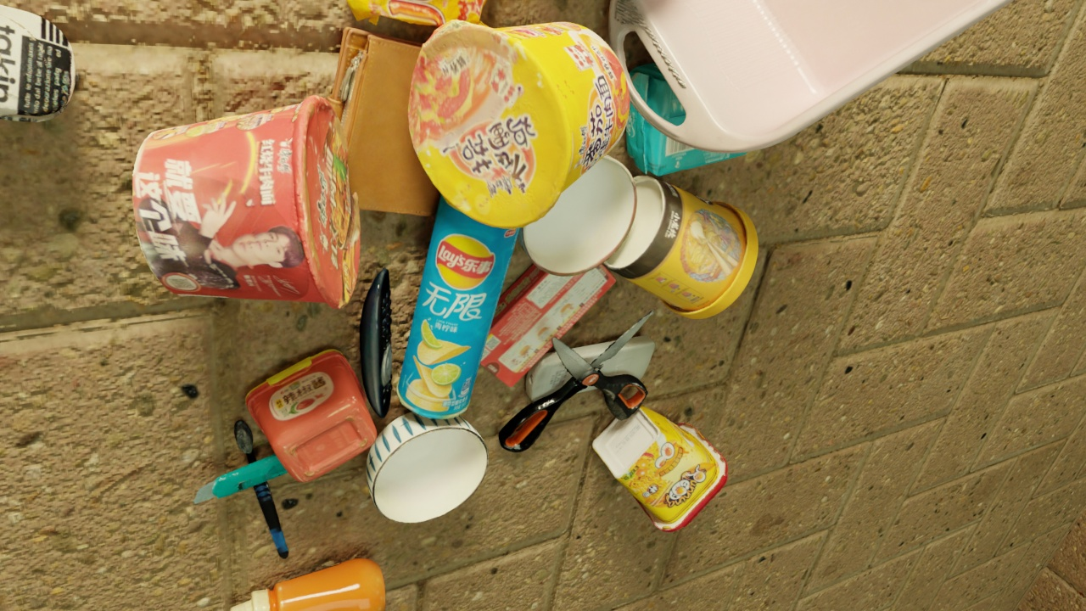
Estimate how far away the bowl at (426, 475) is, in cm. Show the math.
Edges: (366, 464), (487, 464)
Physical span parallel to the image plane: about 11.8 cm
Apparent span = 487 - 366 = 121 px
Focal length: about 780 px
Distance = focal length * physical span / apparent span = 780 * 11.8 / 121 = 76.1 cm
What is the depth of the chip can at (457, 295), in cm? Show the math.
Edges: (476, 221), (427, 417)
Physical span parallel to the image plane: about 17.2 cm
Apparent span = sqrt((476 - 427)^2 + (417 - 221)^2) = 202 px
Distance = focal length * physical span / apparent span = 780 * 17.2 / 202 = 66.4 cm
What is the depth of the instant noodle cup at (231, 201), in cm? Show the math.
Edges: (132, 206), (359, 208)
Physical span parallel to the image plane: about 14.8 cm
Apparent span = sqrt((359 - 132)^2 + (208 - 206)^2) = 227 px
Distance = focal length * physical span / apparent span = 780 * 14.8 / 227 = 50.9 cm
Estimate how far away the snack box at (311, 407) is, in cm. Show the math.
Edges: (268, 442), (362, 387)
Physical span parallel to the image plane: about 9.2 cm
Apparent span = sqrt((362 - 268)^2 + (442 - 387)^2) = 109 px
Distance = focal length * physical span / apparent span = 780 * 9.2 / 109 = 65.8 cm
